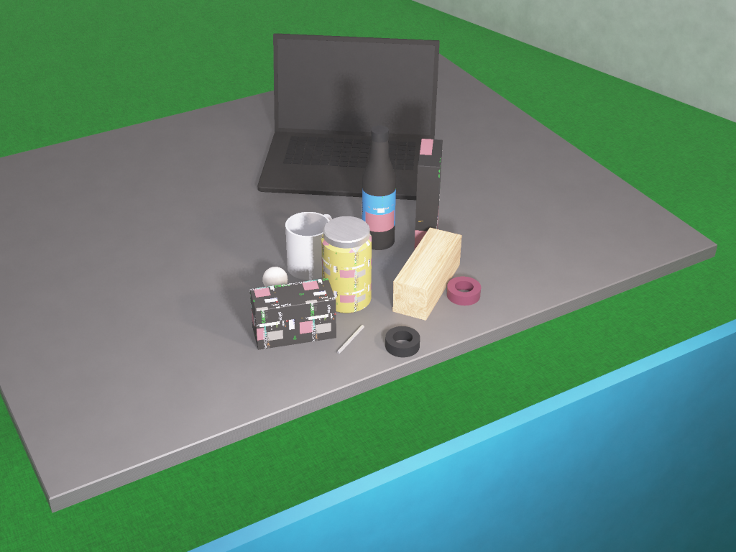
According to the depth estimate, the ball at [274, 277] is 1.81 m from the camera.
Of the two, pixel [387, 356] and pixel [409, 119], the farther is pixel [409, 119].
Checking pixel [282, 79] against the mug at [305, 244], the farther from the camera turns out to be pixel [282, 79].
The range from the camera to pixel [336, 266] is 1.73 m.
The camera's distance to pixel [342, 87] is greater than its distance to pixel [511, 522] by 0.83 m.
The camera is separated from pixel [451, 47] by 4.87 m.
